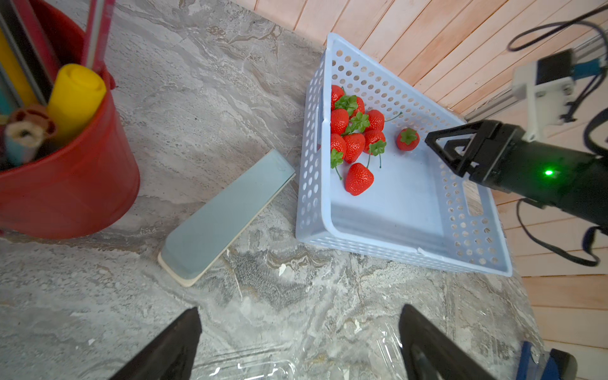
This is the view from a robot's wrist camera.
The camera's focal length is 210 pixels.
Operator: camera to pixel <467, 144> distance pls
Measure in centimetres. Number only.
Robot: 28.2
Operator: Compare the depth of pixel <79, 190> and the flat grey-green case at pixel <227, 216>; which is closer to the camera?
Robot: pixel <79, 190>
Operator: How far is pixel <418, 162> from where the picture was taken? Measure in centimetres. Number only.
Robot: 42.6
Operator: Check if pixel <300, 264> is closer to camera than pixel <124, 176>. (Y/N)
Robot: N
